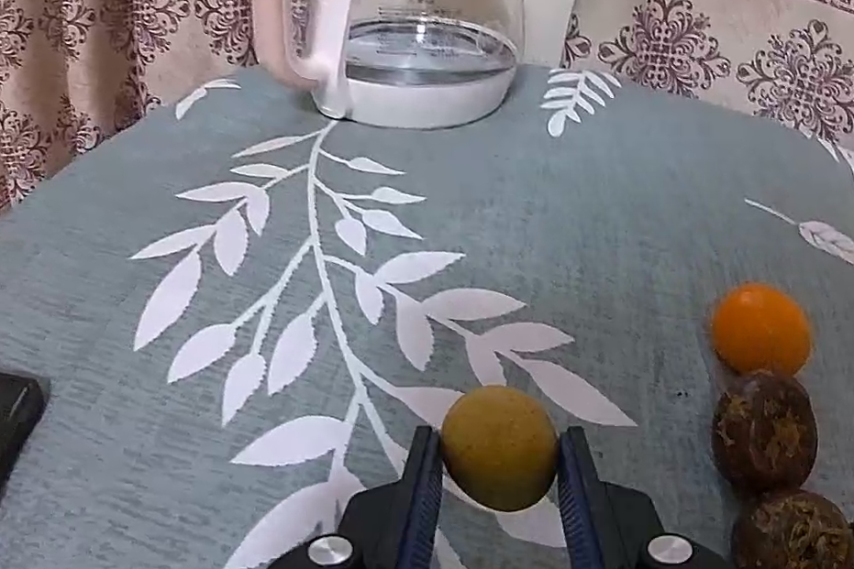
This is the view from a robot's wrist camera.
Prompt: If the image were mirrored left-to-right, which side would the dark brown fruit at (793, 537) be on relative to the yellow-green fruit at (498, 442), left or right?
Response: left

Prompt: With only leftward moves allowed in the camera's view, which of the yellow-green fruit at (498, 442) or the dark brown fruit at (793, 537) should be moved to close the gap between them?
Response: the dark brown fruit

